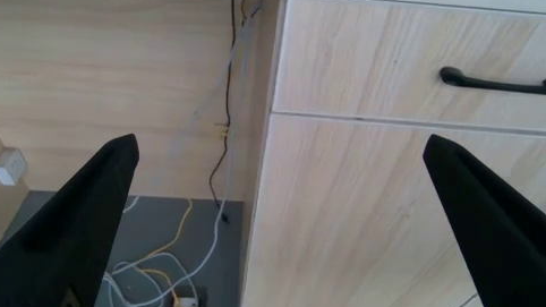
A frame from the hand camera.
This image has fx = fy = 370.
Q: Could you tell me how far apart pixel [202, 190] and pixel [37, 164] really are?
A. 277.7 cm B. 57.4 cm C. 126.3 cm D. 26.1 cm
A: B.
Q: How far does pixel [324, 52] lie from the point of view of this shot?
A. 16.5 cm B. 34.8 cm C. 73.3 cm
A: B.
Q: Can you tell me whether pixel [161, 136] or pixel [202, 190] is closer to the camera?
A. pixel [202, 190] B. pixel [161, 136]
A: B.
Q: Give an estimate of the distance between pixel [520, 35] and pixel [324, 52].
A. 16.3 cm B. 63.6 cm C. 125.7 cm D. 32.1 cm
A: A.
